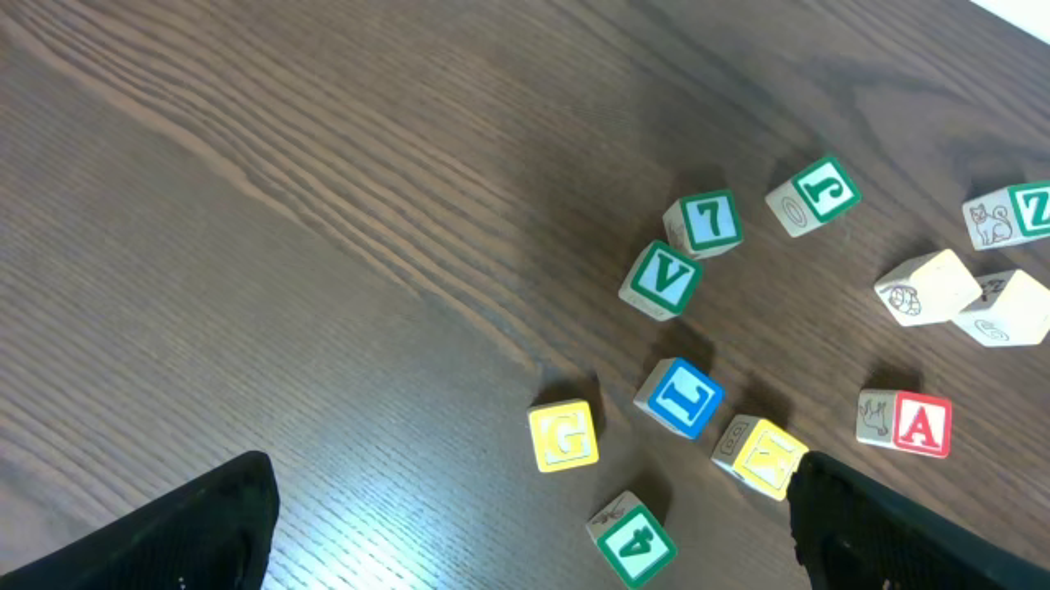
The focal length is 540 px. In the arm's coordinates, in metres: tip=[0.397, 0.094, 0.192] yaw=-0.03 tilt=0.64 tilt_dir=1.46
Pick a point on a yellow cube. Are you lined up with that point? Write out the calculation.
Yellow cube: at (560, 420)
Where the gripper would land if lowered vertically: (504, 421)
Gap right in the picture ~ 0.027 m
Gap up in the picture ~ 0.002 m
Picture right, in the arm's axes = (cos(yaw), sin(yaw)) = (cos(-0.03), sin(-0.03)) = (1.000, -0.030)
Picture up, in the arm's axes = (-sin(yaw), cos(yaw)) = (0.030, 1.000)
Move = gap right * picture right + gap up * picture up = 0.027 * (1.000, -0.030) + 0.002 * (0.030, 1.000) = (0.027, 0.001) m
Target = tip + move = (0.397, 0.094) + (0.027, 0.001) = (0.424, 0.095) m
Distance to move = sqrt(0.027**2 + 0.001**2) = 0.027 m
Lined up (within 0.02 m)? 0.027 >= 0.02, so no
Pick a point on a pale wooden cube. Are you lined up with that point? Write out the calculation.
Pale wooden cube: at (927, 289)
Where the gripper would land if lowered vertically: (504, 421)
Gap right in the picture ~ 0.222 m
Gap up in the picture ~ 0.072 m
Picture right, in the arm's axes = (cos(yaw), sin(yaw)) = (cos(-0.03), sin(-0.03)) = (1.000, -0.030)
Picture up, in the arm's axes = (-sin(yaw), cos(yaw)) = (0.030, 1.000)
Move = gap right * picture right + gap up * picture up = 0.222 * (1.000, -0.030) + 0.072 * (0.030, 1.000) = (0.224, 0.065) m
Target = tip + move = (0.397, 0.094) + (0.224, 0.065) = (0.621, 0.159) m
Distance to move = sqrt(0.224**2 + 0.065**2) = 0.233 m
Lined up (within 0.02 m)? 0.233 >= 0.02, so no
